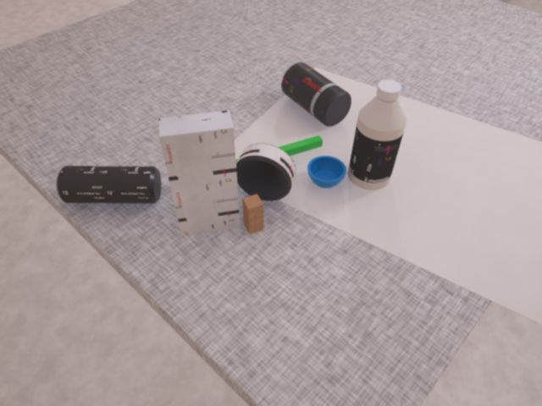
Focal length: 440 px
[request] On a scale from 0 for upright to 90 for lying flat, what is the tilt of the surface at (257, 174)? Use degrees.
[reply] Around 0 deg
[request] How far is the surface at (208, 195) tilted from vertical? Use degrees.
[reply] Around 0 deg
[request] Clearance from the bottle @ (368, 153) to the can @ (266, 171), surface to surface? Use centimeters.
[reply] Around 9.1cm
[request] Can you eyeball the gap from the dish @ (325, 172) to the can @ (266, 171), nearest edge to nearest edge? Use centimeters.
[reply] Around 2.9cm
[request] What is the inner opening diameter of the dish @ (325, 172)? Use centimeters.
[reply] Around 5.0cm
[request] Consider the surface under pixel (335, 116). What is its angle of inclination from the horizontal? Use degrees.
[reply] Around 90 deg
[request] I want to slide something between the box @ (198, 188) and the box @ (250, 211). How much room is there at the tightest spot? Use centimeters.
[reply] Around 0.6cm
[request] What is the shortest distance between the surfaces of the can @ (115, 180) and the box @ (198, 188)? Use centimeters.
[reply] Around 3.9cm
